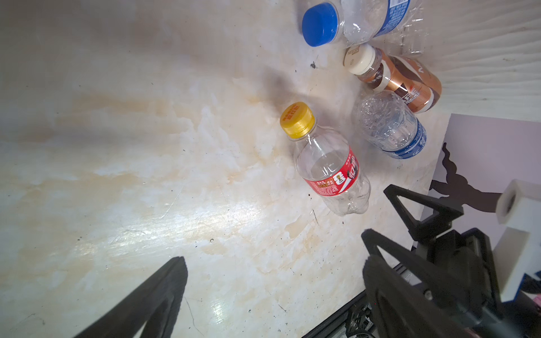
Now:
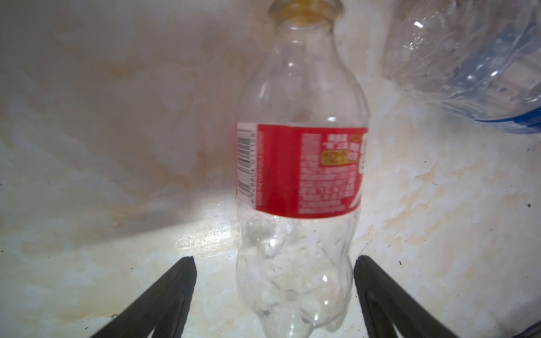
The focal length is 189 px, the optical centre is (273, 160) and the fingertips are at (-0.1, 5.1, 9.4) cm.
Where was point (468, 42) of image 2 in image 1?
[385, 119]
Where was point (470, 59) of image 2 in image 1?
[385, 127]
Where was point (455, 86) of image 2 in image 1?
[379, 135]
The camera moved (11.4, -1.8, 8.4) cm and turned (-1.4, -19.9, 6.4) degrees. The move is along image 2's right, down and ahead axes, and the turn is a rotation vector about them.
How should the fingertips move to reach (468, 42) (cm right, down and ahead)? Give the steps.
In image 1: (385, 119)
Lens distortion: small
Without the rotation = (385, 119) rotated by (1.4, 19.9, -6.4) degrees = (495, 78)
Shift in y = 78 − 42 = 36 px
Pixels from centre = 78 − 160 = -82 px
Depth = (focal length × move down − pixels from centre × move ahead) ÷ shift = (189 × (-1.8) − (-82) × 8.4) ÷ 36 = (-340.2 − (-688.8)) ÷ 36 = 348.6 ÷ 36 = 9.7 cm
Right of the camera ≈ 10.0 cm
Down from the camera ≈ -5.7 cm
Offset = (right, down, depth) − fingertips = (10.0, -5.7, 9.7) − (-0.1, 5.1, 9.4) = (10.1, -10.8, 0.3) cm
Is that point where the fingertips would close? no
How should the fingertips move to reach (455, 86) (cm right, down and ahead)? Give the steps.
In image 1: (379, 135)
Lens distortion: small
Without the rotation = (379, 135) rotated by (1.4, 19.9, -6.4) degrees = (487, 101)
Shift in x = 487 − 455 = 32 px
Pixels from centre = 487 − 273 = 214 px
Depth = (focal length × move right − pixels from centre × move ahead) ÷ shift = (189 × 11.4 − 214 × 8.4) ÷ 32 = (2154.6 − 1797.6) ÷ 32 = 357 ÷ 32 = 11.2 cm
Right of the camera ≈ 10.8 cm
Down from the camera ≈ -4.1 cm
Offset = (right, down, depth) − fingertips = (10.8, -4.1, 11.2) − (-0.1, 5.1, 9.4) = (10.9, -9.2, 1.8) cm
Is that point where the fingertips would close? no
